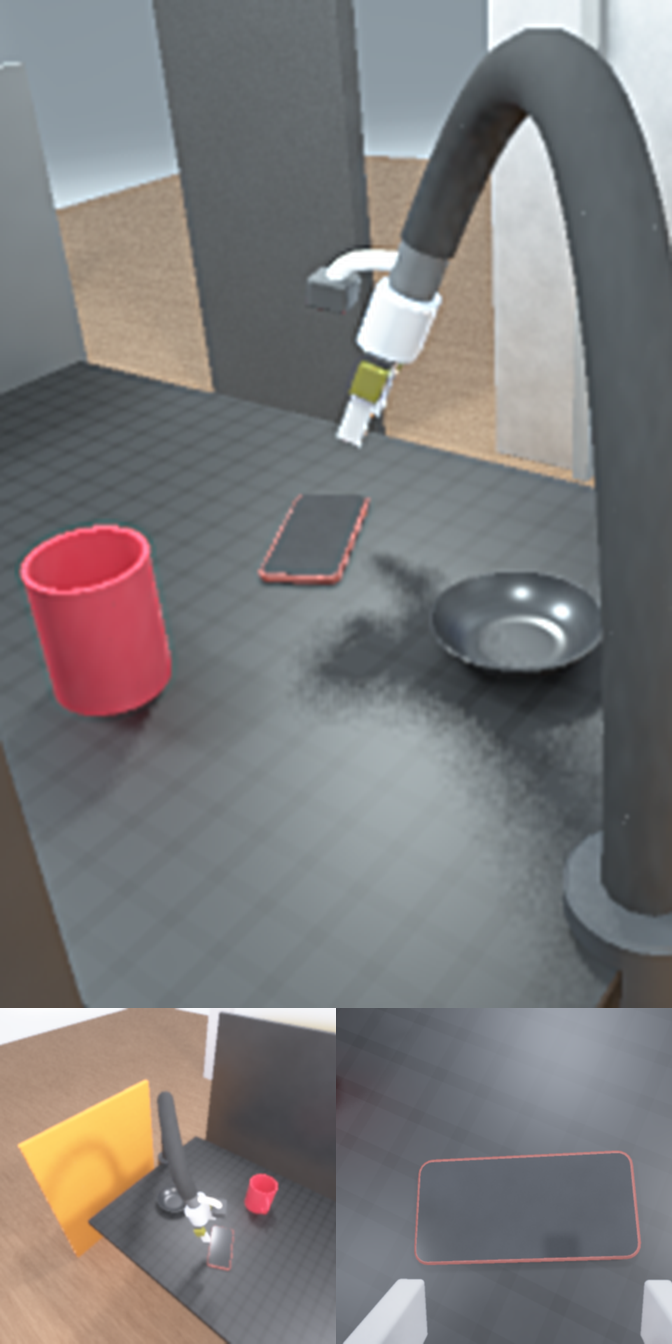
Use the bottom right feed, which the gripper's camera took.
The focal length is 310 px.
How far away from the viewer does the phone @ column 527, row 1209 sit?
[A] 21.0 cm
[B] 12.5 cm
[A] 21.0 cm
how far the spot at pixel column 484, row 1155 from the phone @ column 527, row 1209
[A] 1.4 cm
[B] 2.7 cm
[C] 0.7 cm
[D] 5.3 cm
[D] 5.3 cm
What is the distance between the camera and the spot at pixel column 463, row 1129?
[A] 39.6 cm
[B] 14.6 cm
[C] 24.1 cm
[C] 24.1 cm
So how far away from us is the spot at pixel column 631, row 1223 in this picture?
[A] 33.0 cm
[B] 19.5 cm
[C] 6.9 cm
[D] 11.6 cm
[B] 19.5 cm
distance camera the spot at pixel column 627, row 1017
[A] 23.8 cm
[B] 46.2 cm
[A] 23.8 cm
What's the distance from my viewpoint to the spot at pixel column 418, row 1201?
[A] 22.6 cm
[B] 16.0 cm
[A] 22.6 cm
